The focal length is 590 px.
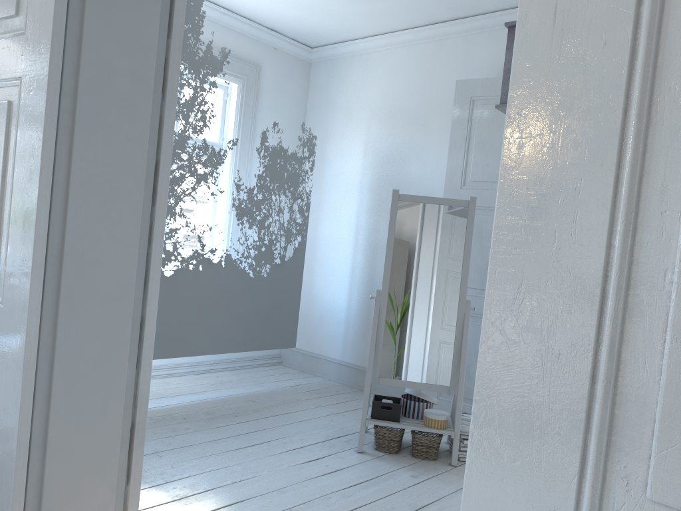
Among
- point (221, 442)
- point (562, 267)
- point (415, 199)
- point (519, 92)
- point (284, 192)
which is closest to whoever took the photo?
point (562, 267)

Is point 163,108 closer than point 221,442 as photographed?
Yes

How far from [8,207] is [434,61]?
353 centimetres

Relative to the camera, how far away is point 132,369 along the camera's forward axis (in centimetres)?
176

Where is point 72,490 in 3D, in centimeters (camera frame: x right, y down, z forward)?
(-75, 63, 165)

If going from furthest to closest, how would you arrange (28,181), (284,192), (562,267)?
(284,192) → (28,181) → (562,267)

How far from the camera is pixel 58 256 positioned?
1565 mm

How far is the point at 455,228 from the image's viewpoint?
11.2 feet

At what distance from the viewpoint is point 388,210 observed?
4.65 meters

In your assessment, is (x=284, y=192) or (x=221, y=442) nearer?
(x=221, y=442)

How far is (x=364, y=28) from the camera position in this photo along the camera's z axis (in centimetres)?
456

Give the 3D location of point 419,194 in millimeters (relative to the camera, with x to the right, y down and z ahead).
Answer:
(596, -543, 4463)

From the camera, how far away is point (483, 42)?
416 cm

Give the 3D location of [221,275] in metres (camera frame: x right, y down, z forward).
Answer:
(-0.84, 0.06, 4.15)

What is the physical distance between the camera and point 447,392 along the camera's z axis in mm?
3356

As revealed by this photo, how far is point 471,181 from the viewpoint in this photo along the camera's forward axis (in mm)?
3995

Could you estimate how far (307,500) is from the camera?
2.60 meters

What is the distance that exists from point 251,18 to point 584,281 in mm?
4550

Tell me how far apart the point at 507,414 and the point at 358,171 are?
4346 millimetres

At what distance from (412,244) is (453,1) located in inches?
67.7

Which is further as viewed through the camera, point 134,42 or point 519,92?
point 134,42

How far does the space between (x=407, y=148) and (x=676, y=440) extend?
4.18 meters

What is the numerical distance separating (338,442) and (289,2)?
3023 mm
